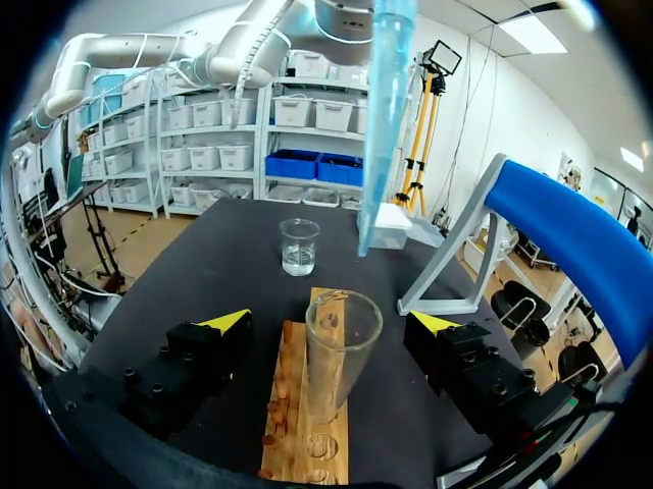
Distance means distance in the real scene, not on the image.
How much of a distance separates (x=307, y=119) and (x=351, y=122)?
351 millimetres

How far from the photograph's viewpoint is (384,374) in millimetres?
225

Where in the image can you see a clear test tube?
(341,358)

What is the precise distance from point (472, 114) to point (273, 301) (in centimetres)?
277.1

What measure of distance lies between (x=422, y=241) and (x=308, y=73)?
155.5cm

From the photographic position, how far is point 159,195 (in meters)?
1.932

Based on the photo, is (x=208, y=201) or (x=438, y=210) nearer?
(x=208, y=201)

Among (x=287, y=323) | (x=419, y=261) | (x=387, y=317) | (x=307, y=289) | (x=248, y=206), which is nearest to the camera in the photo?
(x=287, y=323)

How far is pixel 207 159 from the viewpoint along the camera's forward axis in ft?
5.376

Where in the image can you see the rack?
[306,427]

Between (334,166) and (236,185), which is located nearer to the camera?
(334,166)

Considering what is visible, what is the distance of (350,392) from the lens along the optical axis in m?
0.201

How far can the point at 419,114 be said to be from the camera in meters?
1.388

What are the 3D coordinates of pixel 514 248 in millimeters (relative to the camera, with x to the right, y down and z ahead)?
(2670, 145, 2280)

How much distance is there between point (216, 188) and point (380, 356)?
6.974ft

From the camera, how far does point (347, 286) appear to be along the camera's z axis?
0.364 metres

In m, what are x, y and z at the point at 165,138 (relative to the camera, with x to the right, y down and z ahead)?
(-1.881, -1.141, 1.711)

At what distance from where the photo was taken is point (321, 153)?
6.598 ft

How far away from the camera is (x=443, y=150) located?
205.8cm
